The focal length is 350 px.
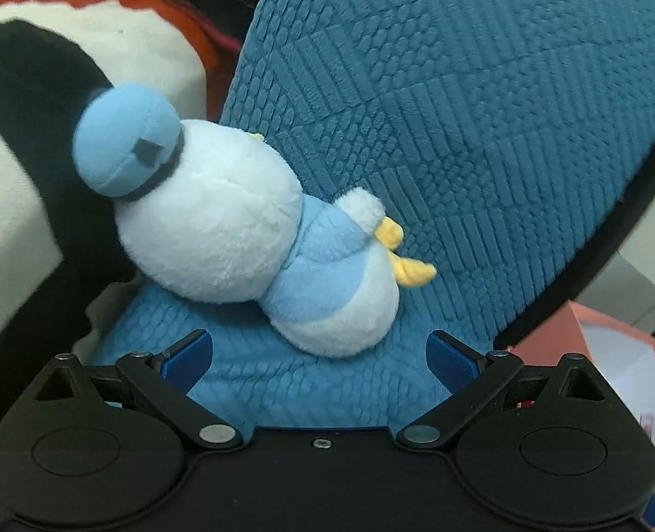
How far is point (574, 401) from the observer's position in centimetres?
6.3

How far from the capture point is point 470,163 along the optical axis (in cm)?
27.5

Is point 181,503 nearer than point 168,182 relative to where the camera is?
Yes

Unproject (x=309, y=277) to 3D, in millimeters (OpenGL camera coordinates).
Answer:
(-12, -8, -233)

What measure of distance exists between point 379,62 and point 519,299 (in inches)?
10.66

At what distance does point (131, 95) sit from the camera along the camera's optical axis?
163 millimetres

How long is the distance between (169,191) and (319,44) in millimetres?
166

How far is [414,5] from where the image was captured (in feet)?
0.674

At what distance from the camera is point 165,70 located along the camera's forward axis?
25.6 centimetres

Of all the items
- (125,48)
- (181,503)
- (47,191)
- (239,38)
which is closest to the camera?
(181,503)

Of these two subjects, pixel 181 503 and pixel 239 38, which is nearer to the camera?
pixel 181 503

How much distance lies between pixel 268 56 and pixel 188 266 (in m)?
0.182

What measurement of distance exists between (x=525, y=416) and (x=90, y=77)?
29.5cm

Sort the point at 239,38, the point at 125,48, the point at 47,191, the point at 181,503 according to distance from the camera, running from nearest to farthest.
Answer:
the point at 181,503 → the point at 47,191 → the point at 125,48 → the point at 239,38

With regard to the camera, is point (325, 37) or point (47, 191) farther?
point (325, 37)

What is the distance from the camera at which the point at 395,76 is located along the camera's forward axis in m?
0.244

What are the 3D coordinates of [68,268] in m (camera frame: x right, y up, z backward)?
(-0.160, -0.002, -0.173)

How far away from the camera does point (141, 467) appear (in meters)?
0.048

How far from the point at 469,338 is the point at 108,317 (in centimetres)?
36.6

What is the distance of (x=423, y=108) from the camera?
256 mm

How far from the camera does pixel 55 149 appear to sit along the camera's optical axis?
0.503 ft

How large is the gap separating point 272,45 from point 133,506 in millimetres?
298

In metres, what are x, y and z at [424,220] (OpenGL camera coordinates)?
(0.093, 0.044, -0.323)
